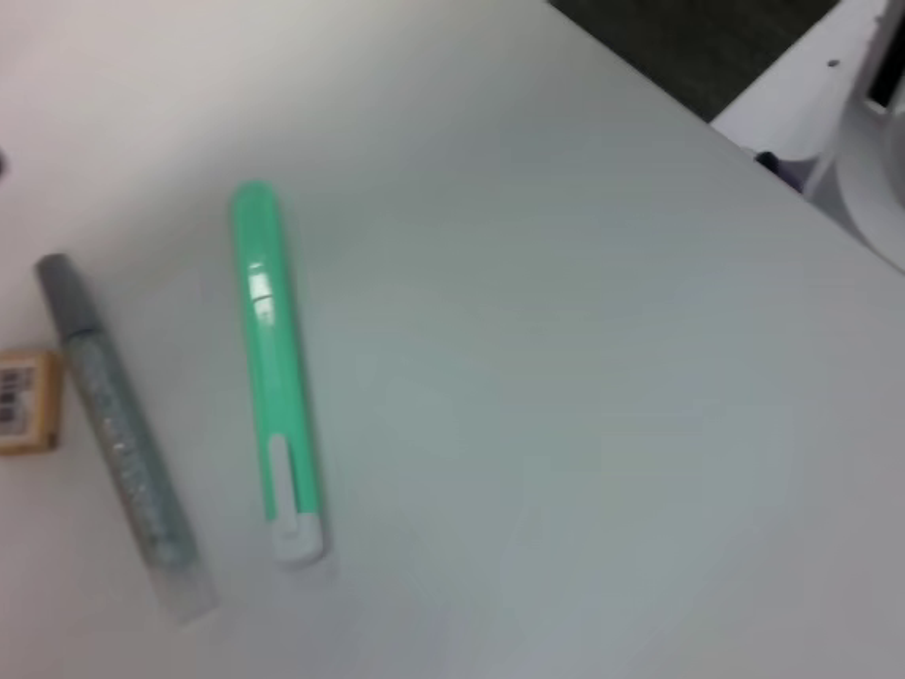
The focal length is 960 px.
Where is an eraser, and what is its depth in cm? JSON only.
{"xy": [19, 399], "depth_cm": 31.0}
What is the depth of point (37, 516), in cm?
31.2
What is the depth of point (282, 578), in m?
0.29
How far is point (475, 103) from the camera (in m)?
0.32
